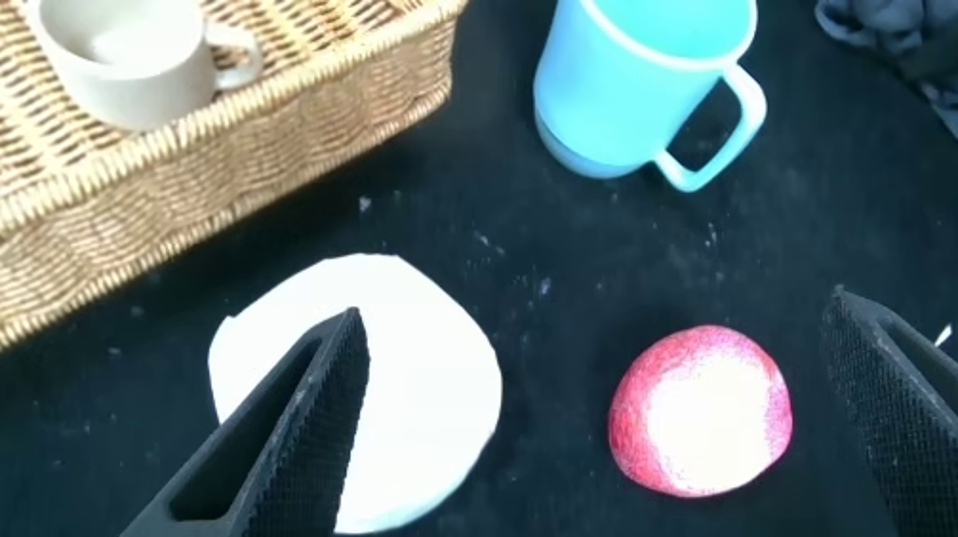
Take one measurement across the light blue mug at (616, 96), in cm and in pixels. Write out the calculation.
True size ≈ 10.3 cm
Edges: (536, 96), (762, 96)
Apparent size = 762 - 536 = 226 px
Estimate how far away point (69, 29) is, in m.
0.233
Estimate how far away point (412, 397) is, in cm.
22.8
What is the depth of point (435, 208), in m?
0.287
